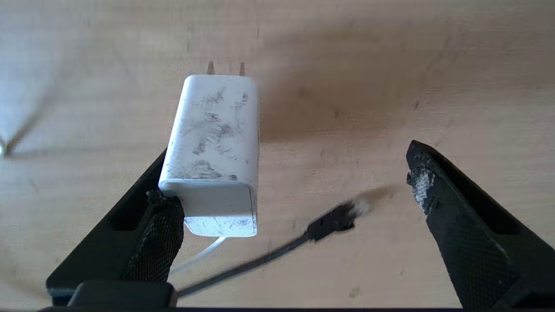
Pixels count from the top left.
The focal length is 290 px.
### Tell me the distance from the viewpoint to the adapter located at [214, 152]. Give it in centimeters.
8.8 cm from the camera.

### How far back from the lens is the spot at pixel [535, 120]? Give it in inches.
Around 7.0 in.

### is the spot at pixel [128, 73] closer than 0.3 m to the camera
yes

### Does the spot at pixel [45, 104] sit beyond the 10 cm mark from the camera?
yes

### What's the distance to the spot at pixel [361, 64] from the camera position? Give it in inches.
It's 6.0 in away.

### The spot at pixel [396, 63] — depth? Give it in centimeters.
About 15.4 cm from the camera.

